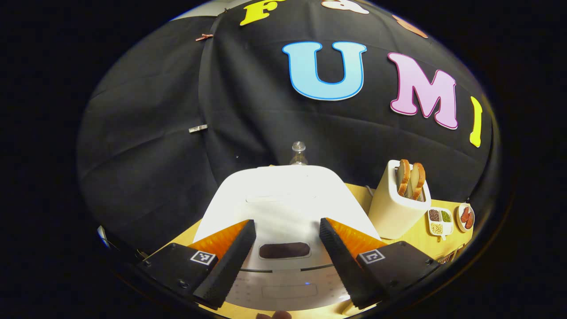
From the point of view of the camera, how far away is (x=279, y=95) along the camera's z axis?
20.71 inches

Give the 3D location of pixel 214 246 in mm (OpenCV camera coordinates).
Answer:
(-54, 75, 82)

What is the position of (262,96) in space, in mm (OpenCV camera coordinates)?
(-91, -322, 547)

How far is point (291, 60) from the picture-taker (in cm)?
42.6

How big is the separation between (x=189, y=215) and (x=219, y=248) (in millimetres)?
892

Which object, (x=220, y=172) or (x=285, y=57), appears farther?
(x=220, y=172)

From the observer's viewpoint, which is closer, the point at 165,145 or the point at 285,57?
the point at 285,57

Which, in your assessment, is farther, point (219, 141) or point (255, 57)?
point (219, 141)

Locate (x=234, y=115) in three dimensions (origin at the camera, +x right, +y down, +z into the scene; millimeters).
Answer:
(-247, -267, 650)

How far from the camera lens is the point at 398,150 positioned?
42.6 centimetres

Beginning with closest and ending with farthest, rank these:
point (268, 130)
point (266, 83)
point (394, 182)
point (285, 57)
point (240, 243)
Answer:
point (240, 243)
point (394, 182)
point (285, 57)
point (266, 83)
point (268, 130)

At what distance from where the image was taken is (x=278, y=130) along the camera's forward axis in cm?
60.6

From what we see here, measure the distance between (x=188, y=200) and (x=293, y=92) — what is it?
869 millimetres

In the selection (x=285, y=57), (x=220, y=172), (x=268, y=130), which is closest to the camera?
(x=285, y=57)

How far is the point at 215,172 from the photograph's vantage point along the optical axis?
811 mm

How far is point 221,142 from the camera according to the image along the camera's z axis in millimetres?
750

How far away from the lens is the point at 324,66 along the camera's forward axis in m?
0.398

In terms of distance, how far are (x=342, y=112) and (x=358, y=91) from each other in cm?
11.5

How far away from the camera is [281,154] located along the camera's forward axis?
2.188ft

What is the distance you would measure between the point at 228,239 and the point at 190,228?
16.67 inches

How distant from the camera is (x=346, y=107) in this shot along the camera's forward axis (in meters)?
0.456

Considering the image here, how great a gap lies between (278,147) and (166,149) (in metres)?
0.586

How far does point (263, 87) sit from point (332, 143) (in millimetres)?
400
